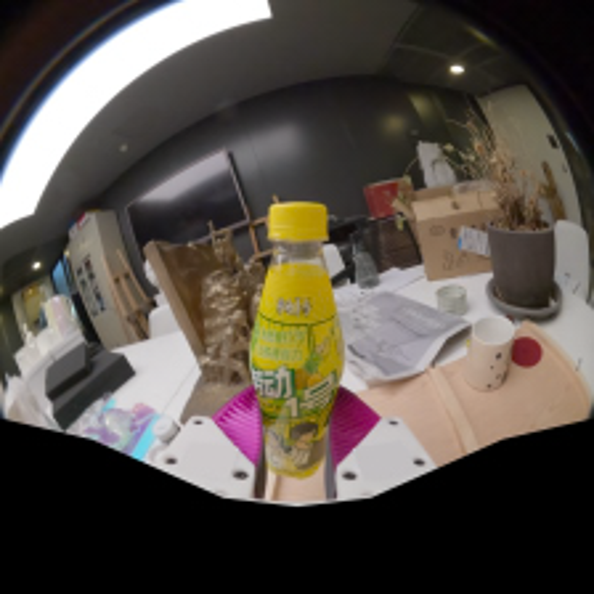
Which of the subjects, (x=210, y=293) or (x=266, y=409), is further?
(x=210, y=293)

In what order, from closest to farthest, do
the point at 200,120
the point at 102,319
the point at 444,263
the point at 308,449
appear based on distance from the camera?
1. the point at 308,449
2. the point at 444,263
3. the point at 200,120
4. the point at 102,319

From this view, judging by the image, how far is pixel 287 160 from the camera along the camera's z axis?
6.978ft

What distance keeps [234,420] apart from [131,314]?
110.49 inches

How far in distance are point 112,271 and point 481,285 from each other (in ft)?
10.531

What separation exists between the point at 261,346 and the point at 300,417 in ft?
0.145

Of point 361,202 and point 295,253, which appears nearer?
point 295,253

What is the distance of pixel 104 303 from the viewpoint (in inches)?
85.85

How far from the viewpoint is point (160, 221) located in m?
2.261

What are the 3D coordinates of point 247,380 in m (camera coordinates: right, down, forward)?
(-0.100, 0.170, 0.440)

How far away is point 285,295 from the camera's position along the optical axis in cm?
9.5

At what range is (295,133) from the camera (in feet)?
6.647

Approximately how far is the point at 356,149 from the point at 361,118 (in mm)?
451

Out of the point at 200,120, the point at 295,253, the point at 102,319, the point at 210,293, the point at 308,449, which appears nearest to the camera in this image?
the point at 295,253

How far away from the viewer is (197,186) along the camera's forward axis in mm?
2142

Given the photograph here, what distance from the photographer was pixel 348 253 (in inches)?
75.27

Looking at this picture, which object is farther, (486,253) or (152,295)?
(152,295)

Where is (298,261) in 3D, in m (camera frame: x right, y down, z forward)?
(0.000, -0.014, 0.094)

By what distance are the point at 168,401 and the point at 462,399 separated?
0.690 meters

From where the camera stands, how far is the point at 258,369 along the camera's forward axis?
10.6 centimetres

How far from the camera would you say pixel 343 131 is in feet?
6.533

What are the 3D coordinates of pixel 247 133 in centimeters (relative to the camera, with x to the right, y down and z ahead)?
(-54.2, -177.4, 203.5)

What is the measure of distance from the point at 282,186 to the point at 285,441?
243.4 cm
